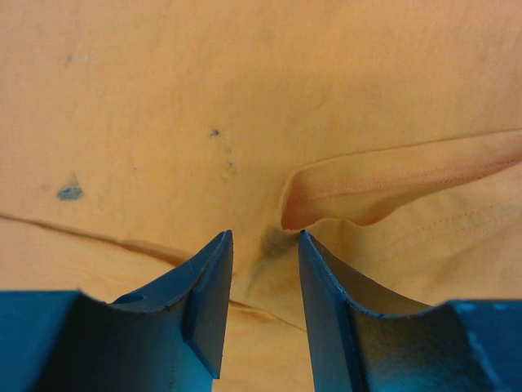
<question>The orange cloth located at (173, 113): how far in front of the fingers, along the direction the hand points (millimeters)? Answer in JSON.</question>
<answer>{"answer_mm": 71}</answer>
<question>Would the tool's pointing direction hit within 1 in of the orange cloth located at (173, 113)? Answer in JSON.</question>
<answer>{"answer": false}</answer>
